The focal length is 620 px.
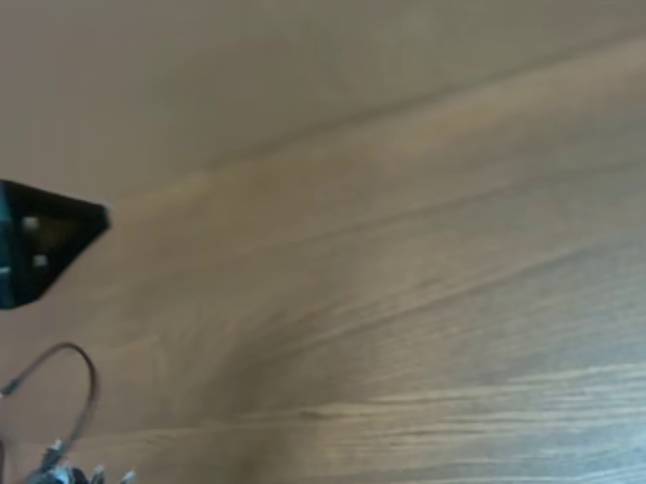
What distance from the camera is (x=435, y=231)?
67.7cm

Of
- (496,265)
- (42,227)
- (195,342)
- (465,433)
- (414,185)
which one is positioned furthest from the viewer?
(195,342)

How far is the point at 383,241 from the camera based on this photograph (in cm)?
70.8

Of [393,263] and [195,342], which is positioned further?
[195,342]

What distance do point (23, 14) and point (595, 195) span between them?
0.64 meters

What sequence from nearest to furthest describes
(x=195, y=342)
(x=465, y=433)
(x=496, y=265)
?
(x=465, y=433) < (x=496, y=265) < (x=195, y=342)

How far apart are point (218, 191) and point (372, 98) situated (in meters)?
0.26

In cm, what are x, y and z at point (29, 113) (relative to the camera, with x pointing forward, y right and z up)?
(87.7, -37.6, 16.6)

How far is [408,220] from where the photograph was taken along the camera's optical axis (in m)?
0.70

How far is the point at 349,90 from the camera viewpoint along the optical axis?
785mm

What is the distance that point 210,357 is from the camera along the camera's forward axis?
2.486 feet

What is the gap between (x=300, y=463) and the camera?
2.057 ft

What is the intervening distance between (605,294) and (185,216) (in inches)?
23.11

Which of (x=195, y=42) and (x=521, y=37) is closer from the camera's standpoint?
(x=521, y=37)

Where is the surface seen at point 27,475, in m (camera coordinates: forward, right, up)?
(0.823, -0.369, -0.296)

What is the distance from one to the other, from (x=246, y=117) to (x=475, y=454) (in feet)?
1.72

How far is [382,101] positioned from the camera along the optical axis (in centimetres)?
79.4

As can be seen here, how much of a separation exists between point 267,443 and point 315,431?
0.06m

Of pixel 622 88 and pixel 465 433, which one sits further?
pixel 622 88

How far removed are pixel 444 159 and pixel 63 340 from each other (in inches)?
23.15

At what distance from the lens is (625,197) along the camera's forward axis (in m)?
0.58

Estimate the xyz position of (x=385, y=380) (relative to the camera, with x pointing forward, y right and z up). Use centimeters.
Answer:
(62.1, 6.5, -14.1)

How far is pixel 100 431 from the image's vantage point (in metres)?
0.79
